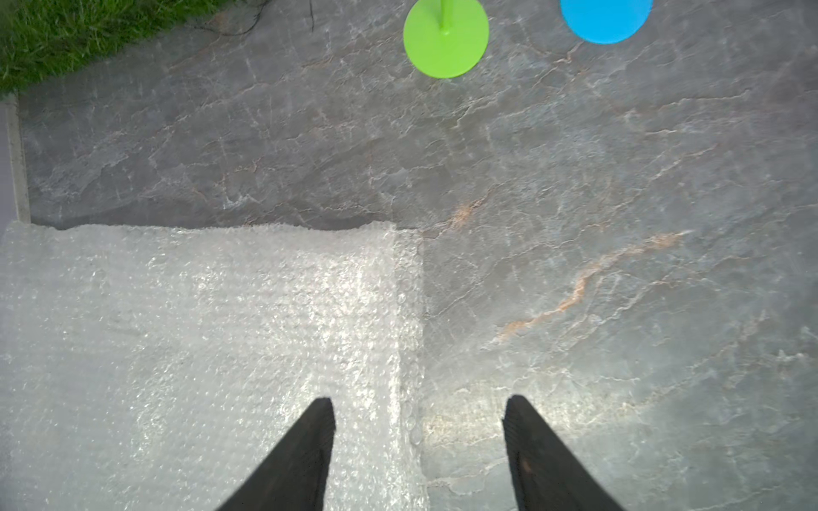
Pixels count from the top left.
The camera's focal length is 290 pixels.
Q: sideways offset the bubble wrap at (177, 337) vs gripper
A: left 0.204 metres
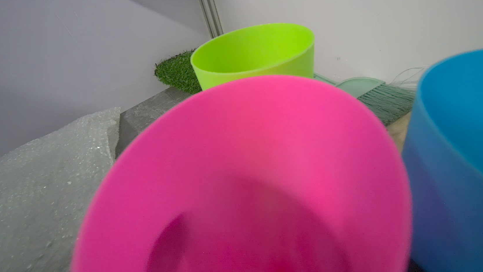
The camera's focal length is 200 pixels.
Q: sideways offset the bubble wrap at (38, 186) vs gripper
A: left 0.341 metres
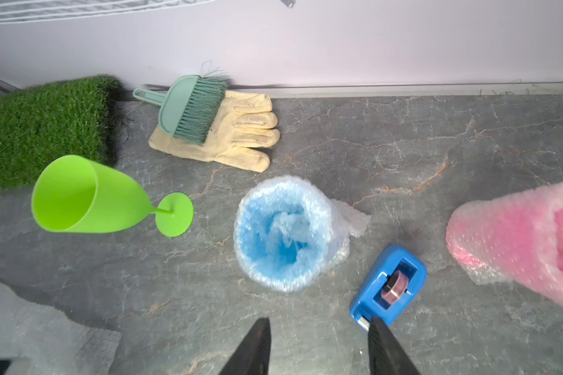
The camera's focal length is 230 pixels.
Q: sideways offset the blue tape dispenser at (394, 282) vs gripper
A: right 0.097 metres
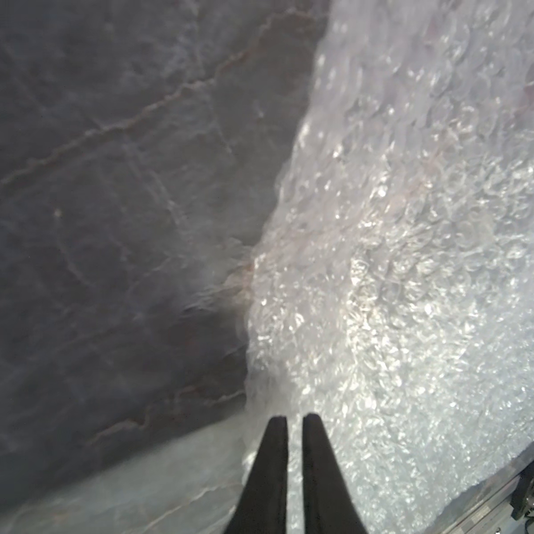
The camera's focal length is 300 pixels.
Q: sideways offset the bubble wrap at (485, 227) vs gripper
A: right 0.077 metres
